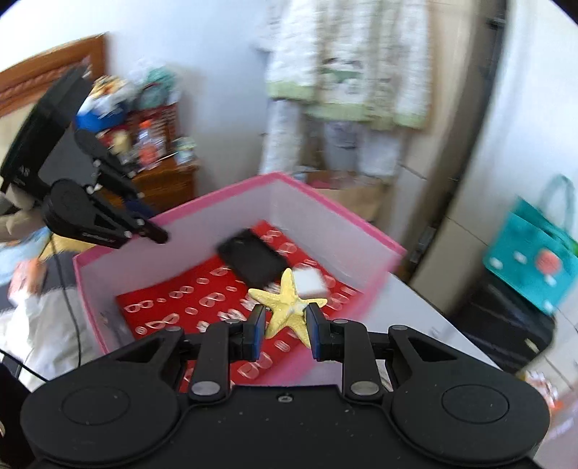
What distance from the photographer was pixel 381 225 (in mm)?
1260

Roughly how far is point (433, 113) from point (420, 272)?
0.67m

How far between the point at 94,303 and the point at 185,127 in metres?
1.17

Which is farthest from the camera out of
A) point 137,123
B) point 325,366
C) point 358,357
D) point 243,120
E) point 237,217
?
point 243,120

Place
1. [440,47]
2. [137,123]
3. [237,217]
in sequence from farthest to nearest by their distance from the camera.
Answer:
[137,123] → [440,47] → [237,217]

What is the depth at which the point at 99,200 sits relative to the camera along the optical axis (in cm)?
19.3

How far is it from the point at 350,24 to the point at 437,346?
33.06 inches

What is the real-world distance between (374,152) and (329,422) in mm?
1123

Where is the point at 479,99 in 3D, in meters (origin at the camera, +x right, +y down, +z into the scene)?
(0.807, -0.624, 0.751)

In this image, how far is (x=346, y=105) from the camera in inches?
27.68

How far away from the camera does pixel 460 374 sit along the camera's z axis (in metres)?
0.06

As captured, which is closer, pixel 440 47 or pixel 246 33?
pixel 440 47

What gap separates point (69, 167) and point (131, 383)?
0.714ft

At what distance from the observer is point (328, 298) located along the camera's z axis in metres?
0.33

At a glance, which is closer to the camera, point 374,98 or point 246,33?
point 374,98

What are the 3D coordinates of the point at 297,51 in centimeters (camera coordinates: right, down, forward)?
(3.5, -52.8, 56.8)

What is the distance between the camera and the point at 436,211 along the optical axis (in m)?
1.16

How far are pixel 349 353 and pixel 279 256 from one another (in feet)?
0.98

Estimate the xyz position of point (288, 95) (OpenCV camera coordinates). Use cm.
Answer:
(1.4, -41.7, 63.8)

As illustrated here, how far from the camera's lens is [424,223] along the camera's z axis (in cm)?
119.5

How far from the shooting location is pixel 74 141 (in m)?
0.18

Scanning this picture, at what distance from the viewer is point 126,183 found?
0.784ft

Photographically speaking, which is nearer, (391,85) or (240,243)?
(240,243)
